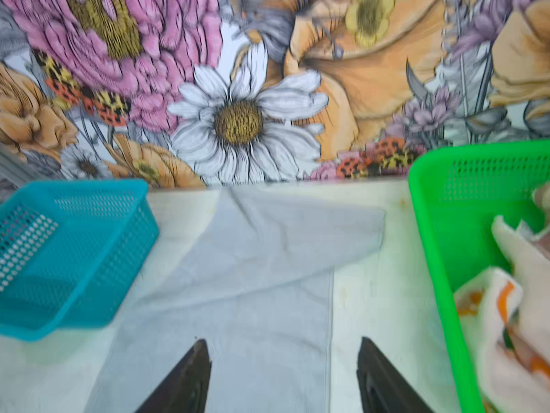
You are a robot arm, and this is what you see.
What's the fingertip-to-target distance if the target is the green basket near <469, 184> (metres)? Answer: 0.406 m
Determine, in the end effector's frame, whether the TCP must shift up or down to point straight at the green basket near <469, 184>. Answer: down
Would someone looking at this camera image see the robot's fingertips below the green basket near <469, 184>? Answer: yes
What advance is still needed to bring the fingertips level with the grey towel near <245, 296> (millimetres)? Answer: 220 mm
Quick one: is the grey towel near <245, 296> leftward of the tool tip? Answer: yes
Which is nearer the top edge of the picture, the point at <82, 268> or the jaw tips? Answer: the point at <82, 268>
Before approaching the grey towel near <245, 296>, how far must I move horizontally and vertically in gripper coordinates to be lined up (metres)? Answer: left by 0.058 m; down by 0.186 m
